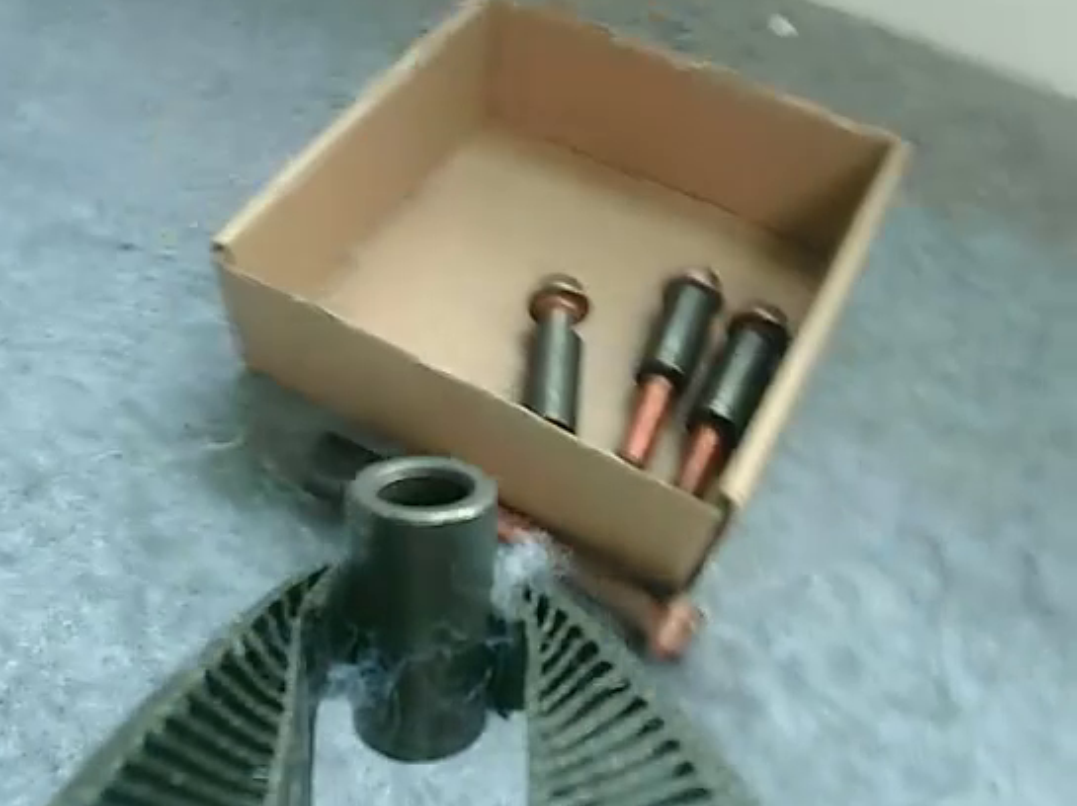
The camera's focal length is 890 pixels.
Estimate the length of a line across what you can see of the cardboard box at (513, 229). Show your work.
True span ≈ 15.2 cm
Edges: (322, 135), (806, 374)
Span in pixels = sqrt((806 - 322)^2 + (374 - 135)^2) = 540 px
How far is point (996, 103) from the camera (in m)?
0.372
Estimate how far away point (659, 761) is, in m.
0.088
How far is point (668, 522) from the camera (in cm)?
21.3
